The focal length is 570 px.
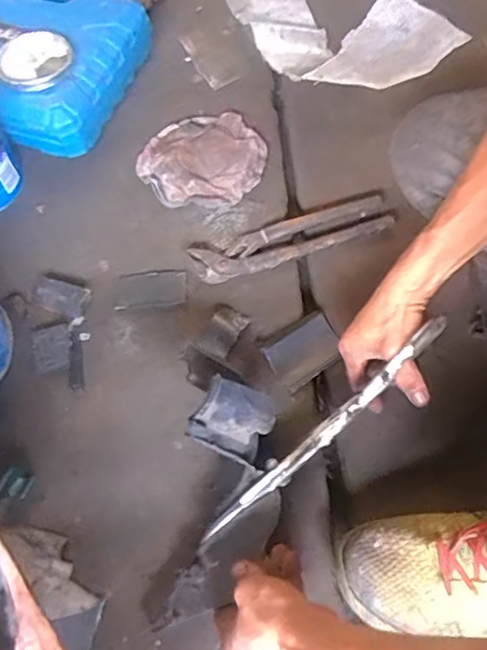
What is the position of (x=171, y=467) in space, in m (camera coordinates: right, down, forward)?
(-0.069, 0.140, 0.561)

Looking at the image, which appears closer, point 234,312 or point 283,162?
point 234,312

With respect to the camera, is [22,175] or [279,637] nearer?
[279,637]

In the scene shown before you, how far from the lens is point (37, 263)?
65.9 centimetres

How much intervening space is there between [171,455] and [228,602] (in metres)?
0.151

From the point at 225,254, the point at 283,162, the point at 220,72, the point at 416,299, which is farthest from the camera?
the point at 220,72

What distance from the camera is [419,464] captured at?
0.545 metres

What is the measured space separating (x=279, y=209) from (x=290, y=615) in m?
0.457

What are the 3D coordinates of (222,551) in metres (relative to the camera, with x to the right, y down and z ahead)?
(-0.017, 0.198, 0.493)

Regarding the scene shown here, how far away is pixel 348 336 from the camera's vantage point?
53.2cm

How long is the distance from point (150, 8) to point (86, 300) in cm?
46.1

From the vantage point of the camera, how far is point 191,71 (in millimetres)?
792

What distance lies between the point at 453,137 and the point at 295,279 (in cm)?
22.3

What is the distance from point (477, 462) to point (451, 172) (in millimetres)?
275

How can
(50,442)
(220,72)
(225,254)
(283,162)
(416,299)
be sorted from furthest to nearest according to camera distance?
1. (220,72)
2. (283,162)
3. (225,254)
4. (50,442)
5. (416,299)

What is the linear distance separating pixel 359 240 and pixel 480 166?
234mm

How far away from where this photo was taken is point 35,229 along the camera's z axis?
68.8 centimetres

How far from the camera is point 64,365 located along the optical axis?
609 millimetres

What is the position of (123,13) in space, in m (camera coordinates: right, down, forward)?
(-0.148, -0.390, 0.744)

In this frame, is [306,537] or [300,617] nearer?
[300,617]

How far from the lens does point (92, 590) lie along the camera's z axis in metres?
0.509

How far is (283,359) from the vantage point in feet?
1.939

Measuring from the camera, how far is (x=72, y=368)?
60.9 cm
